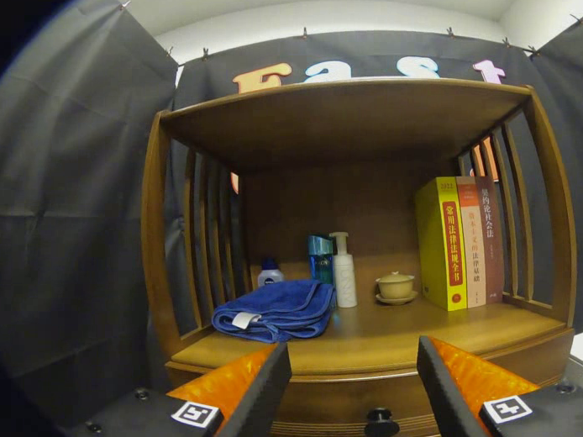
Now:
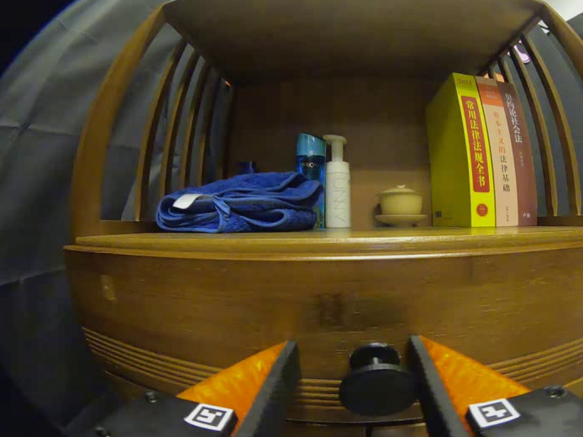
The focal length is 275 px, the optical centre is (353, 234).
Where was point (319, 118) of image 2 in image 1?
[321, 204]
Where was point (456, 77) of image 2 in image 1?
[439, 181]
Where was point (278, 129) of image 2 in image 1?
[287, 220]
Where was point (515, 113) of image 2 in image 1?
[489, 208]
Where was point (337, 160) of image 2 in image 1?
[342, 253]
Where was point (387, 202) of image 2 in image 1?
[384, 288]
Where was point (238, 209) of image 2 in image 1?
[283, 328]
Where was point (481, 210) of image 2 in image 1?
[456, 298]
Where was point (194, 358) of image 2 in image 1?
[280, 425]
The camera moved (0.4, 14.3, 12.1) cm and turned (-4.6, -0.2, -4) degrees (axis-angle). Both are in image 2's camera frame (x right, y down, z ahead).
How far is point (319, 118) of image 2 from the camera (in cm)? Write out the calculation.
In image 1: (321, 204)
Lens distortion: too large to triangulate
Depth ≈ 50.8 cm
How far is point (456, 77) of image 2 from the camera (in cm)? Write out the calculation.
In image 1: (439, 181)
Lens distortion: too large to triangulate
Depth ≈ 33.8 cm
